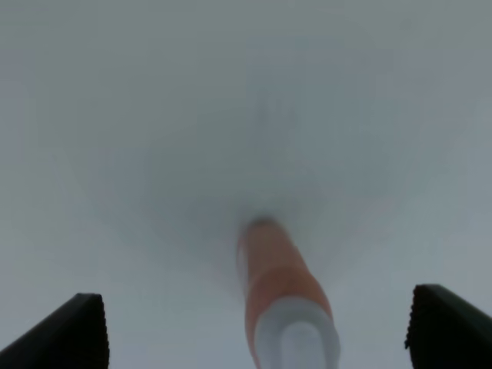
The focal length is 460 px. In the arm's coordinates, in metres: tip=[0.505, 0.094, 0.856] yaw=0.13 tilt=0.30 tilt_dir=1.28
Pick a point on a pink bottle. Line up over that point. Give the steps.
Pink bottle: pixel (280, 296)
Where the gripper would land: (226, 214)
Offset right in the image ≈ 0.011 m
Offset up in the image ≈ -0.010 m
Image right, in the arm's axes = (cos(yaw), sin(yaw)) = (cos(0.13), sin(0.13)) = (0.992, 0.130)
Image up, in the arm's axes = (-sin(yaw), cos(yaw)) = (-0.130, 0.992)
Move = offset right × image right + offset up × image up = 0.011 × (0.992, 0.130) + (-0.010) × (-0.130, 0.992) = (0.012, -0.008) m
New position = tip + move = (0.505, 0.094) + (0.012, -0.008) = (0.517, 0.086) m
Distance to move = √(0.012² + (-0.008)²) = 0.014 m
Lined up before the move (within 0.02 m)? 0.014 < 0.02, so yes
